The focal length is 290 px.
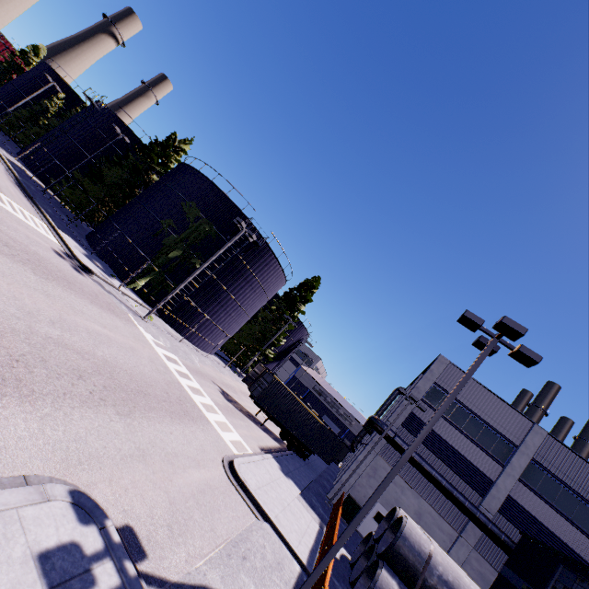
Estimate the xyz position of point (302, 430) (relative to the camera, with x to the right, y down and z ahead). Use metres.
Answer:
(0.69, 12.00, 26.03)

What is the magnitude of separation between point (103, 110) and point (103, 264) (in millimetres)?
26350

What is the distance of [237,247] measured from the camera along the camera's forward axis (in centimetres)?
2842

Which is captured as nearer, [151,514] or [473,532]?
[151,514]

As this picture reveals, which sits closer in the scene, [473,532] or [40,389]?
[40,389]

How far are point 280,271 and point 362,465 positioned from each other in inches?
782

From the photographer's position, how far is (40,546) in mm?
4258

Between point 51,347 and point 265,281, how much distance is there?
76.7 ft

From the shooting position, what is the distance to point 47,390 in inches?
292

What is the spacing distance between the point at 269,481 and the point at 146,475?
27.4ft

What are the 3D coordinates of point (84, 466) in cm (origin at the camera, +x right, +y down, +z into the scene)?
(-460, 375, 644)

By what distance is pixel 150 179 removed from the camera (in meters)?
35.2

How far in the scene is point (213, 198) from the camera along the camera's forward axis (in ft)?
91.4

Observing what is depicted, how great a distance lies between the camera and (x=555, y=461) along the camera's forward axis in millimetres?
21609

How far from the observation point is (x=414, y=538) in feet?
38.8

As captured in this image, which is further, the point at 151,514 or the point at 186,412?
the point at 186,412

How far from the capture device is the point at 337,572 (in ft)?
41.5

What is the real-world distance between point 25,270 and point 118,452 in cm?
927

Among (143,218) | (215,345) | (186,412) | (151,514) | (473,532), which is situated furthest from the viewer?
(215,345)

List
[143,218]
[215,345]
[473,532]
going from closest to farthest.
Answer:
[473,532] → [143,218] → [215,345]

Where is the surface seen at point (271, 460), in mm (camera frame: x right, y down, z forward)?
(-1418, 10039, 17797)

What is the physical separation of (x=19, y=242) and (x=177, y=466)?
13.1 meters

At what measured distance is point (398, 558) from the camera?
11.5 metres
